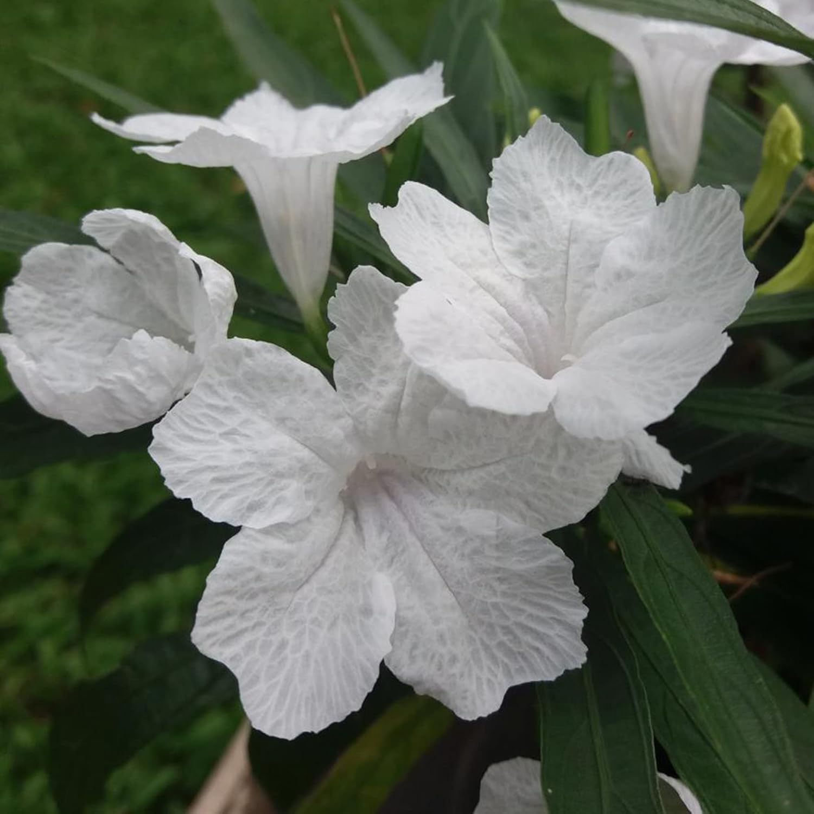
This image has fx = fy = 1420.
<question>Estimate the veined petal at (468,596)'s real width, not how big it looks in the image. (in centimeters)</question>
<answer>2.0 cm</answer>
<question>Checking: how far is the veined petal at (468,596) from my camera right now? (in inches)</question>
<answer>5.7 in</answer>
